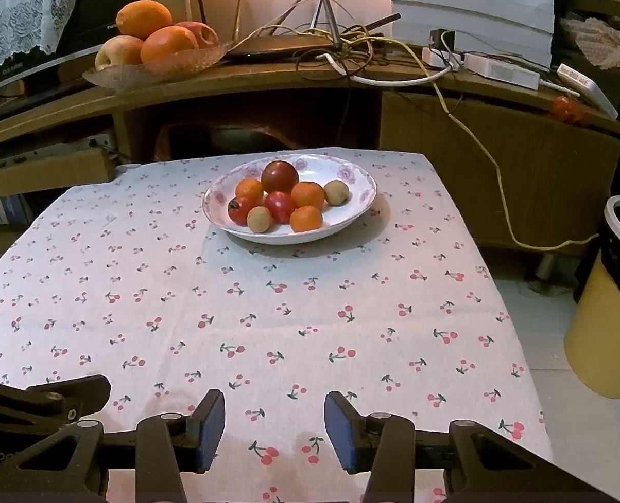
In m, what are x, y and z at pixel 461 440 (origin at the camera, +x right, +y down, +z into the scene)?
(0.035, 0.041, 0.074)

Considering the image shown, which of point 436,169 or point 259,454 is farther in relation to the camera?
point 436,169

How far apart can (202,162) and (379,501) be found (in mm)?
569

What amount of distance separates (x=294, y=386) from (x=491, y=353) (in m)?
0.147

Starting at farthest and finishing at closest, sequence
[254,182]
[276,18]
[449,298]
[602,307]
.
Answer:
[276,18] > [602,307] > [254,182] > [449,298]

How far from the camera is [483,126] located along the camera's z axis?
0.511 m

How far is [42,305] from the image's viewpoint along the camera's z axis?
31.6 cm

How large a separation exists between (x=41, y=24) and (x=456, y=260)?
859mm

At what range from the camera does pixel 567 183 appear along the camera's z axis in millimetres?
532

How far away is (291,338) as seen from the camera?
0.277 metres

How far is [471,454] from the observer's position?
0.067 m

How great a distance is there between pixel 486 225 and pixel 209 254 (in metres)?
0.464

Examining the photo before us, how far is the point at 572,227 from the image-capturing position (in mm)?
565

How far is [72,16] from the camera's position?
23.14 inches

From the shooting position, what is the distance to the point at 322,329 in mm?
281

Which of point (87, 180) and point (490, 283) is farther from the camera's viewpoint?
point (87, 180)

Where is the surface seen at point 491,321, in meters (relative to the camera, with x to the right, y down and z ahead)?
(0.146, 0.051, 0.278)
